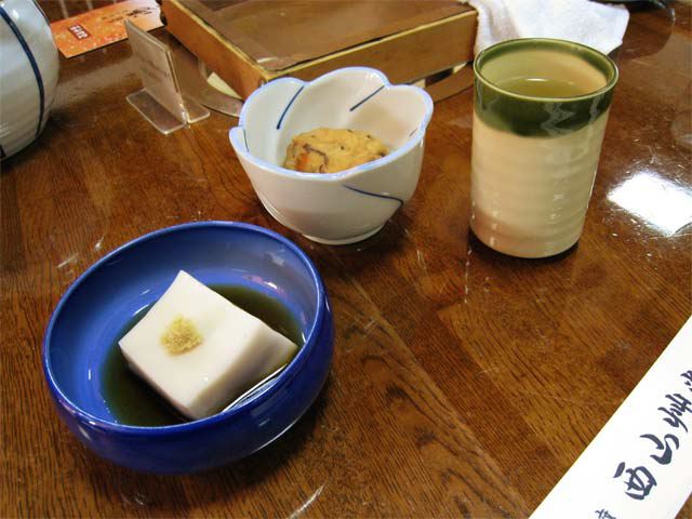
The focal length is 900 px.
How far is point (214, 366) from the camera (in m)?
0.372
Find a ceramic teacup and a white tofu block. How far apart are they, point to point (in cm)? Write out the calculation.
Ceramic teacup: at (537, 143), depth ≈ 40.2 cm
White tofu block: at (214, 353), depth ≈ 37.8 cm
Offset in the image plane ≈ 16.8 cm
Depth offset = 40.2 − 37.8 = 2.4 cm
Distance = √(offset in the image plane² + depth offset²) = √(16.8² + 2.4²) = 17.0 cm
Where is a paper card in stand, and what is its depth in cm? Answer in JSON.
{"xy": [159, 85], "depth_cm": 58.7}
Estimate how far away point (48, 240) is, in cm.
49.8
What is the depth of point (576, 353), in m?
0.407
